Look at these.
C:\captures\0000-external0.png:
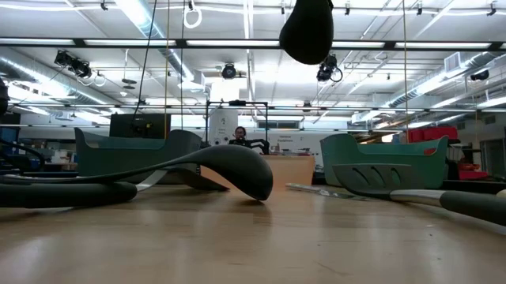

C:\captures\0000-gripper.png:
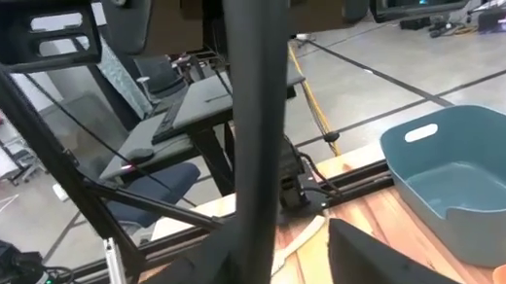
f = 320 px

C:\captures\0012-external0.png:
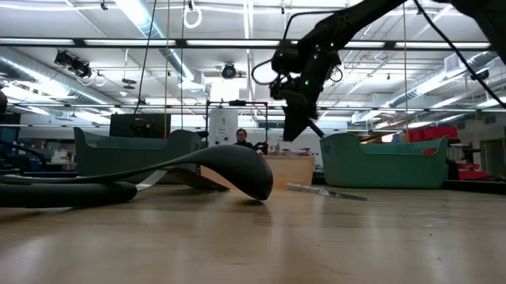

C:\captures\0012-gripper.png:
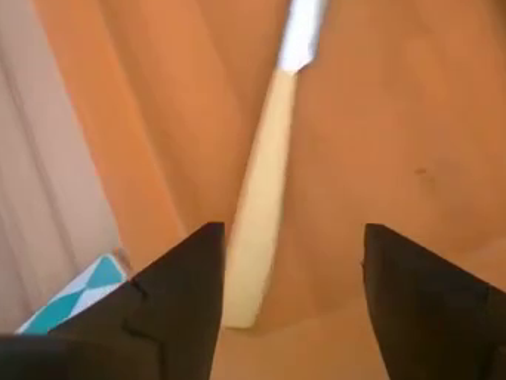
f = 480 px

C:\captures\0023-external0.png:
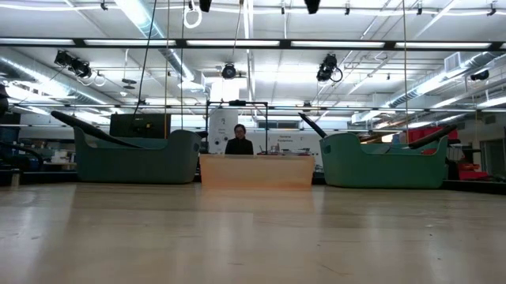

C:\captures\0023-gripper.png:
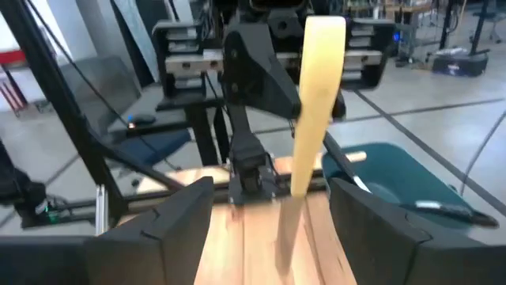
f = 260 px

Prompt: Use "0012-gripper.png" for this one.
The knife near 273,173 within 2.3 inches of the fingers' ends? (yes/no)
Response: no

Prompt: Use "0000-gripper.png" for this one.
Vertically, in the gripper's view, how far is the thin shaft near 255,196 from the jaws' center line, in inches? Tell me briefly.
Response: 1 inch up.

